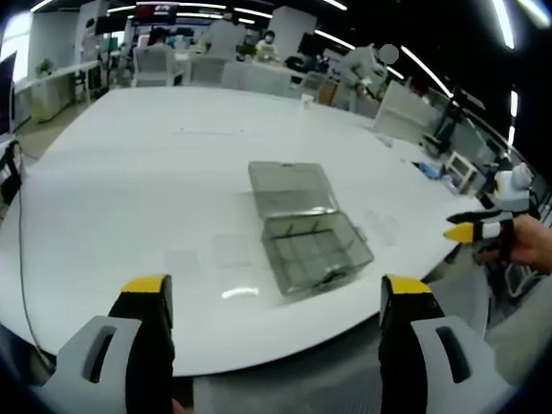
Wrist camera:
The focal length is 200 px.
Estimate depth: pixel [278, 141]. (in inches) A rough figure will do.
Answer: 25 inches
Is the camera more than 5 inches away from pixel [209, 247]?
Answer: Yes
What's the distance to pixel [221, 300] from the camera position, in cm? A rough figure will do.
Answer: 25 centimetres
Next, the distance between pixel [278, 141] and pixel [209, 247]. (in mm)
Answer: 447 millimetres
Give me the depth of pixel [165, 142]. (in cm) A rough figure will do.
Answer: 47 centimetres
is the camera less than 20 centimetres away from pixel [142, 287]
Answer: Yes
